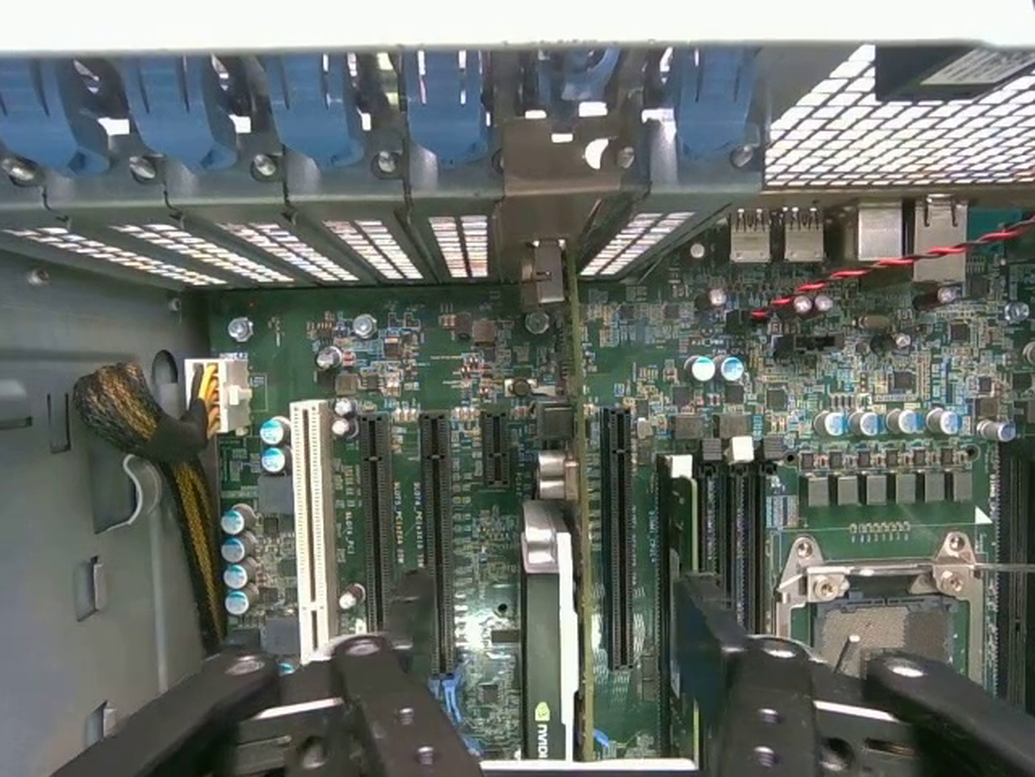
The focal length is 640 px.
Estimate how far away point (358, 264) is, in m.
0.174
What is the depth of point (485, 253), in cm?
16.2
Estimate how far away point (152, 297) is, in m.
0.191
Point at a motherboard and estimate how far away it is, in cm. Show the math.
Location: (802, 454)
Endpoints: (223, 522), (1000, 482)
Apparent size = √((1000 − 223)² + (522 − 482)²) = 778 px
True size ≈ 27.3 cm
Depth = focal length × true size / apparent size = 640 × 27.3 / 778 = 22.5 cm
